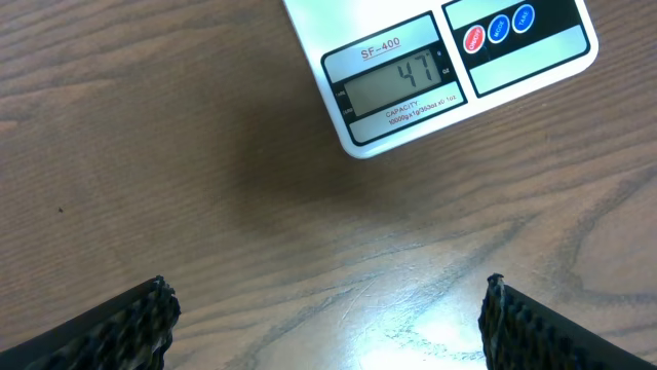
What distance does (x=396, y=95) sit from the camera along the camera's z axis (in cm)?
18.5

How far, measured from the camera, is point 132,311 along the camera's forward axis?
0.08 m

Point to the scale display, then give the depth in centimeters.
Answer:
(399, 79), 18.5 centimeters

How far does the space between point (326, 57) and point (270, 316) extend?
15.3 centimetres

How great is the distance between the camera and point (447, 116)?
0.602 ft

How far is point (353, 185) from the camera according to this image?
0.651 ft

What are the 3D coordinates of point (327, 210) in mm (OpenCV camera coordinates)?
(-1, 15, 198)

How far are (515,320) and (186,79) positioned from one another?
8.38 inches

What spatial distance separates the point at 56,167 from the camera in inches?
8.34

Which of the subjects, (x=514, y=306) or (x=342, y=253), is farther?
(x=342, y=253)

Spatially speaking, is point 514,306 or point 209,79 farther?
point 209,79

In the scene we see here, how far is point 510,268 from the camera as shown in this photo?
0.19 meters

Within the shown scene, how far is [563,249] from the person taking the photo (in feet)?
0.62

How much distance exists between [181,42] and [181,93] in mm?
33

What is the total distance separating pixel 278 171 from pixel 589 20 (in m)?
0.19

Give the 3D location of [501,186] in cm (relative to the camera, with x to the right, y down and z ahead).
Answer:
(10.0, 0.1, 19.3)

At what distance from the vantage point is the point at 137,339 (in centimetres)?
8.3

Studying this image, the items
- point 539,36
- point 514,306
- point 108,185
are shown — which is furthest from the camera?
point 108,185
